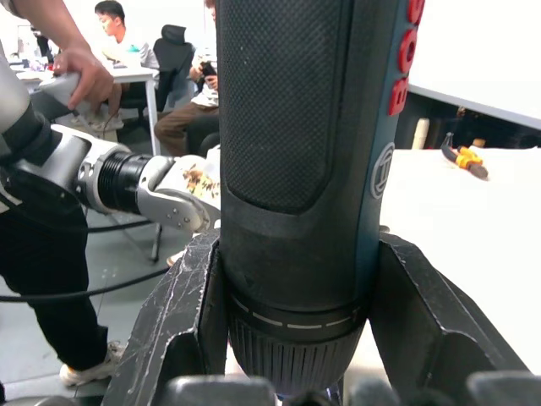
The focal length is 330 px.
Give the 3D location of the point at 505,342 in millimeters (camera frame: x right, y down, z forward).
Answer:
(40, 25, 56)

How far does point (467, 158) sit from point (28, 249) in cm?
85.2

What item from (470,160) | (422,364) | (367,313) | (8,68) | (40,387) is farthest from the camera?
(40,387)

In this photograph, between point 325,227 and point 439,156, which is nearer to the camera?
point 325,227

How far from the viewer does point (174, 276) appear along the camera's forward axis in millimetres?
70

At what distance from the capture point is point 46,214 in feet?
1.027

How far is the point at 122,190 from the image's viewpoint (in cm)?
28.8

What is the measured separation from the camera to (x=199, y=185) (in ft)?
0.910

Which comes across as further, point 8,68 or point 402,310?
point 8,68

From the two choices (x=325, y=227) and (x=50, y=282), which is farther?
(x=50, y=282)

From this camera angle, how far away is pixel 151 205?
28.1cm

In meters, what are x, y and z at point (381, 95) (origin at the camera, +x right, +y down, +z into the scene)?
(0.019, -0.018, 0.058)

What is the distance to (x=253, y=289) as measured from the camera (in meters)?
0.072

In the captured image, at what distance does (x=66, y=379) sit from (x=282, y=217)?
1.175 m

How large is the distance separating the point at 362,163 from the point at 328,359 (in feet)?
0.165

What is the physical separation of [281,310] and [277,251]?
0.015 meters

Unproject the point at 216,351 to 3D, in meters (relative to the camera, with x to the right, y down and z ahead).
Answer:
(-0.011, 0.030, 0.066)

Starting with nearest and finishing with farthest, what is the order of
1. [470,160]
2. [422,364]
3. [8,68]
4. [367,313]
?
[422,364] → [367,313] → [8,68] → [470,160]

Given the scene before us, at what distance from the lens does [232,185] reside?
67mm

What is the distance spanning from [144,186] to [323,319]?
9.49 inches

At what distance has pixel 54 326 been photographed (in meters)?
0.803

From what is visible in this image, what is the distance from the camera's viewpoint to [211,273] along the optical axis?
0.229 ft
